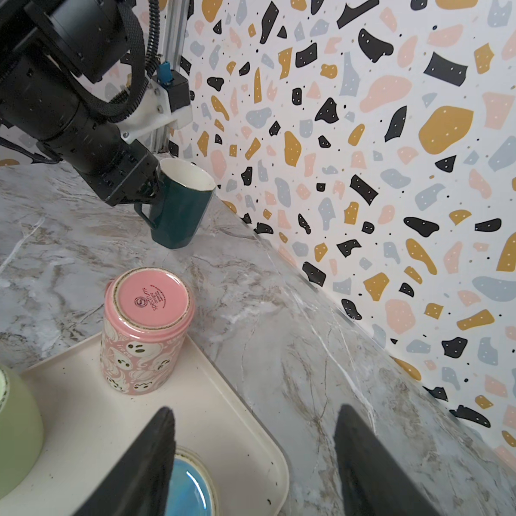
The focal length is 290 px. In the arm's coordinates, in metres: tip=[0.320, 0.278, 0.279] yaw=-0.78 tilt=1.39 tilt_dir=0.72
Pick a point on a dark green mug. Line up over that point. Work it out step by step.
Dark green mug: at (182, 210)
Spot straight below the gripper: below the picture
Gap right in the picture ≈ -0.058 m
Gap up in the picture ≈ 0.314 m
Picture right, in the arm's axes = (cos(yaw), sin(yaw)) = (cos(-0.78), sin(-0.78)) = (0.711, -0.703)
Picture up, in the arm's axes = (-sin(yaw), cos(yaw)) = (0.703, 0.711)
Move = gap right × picture right + gap up × picture up = -0.058 × (0.711, -0.703) + 0.314 × (0.703, 0.711) = (0.180, 0.264) m
Goal = tip + move = (0.320, 0.278) + (0.180, 0.264) = (0.500, 0.542) m
Distance to move = √(0.180² + 0.264²) = 0.320 m
Lined up to begin with (within 0.02 m)? 0.320 ≥ 0.02, so no
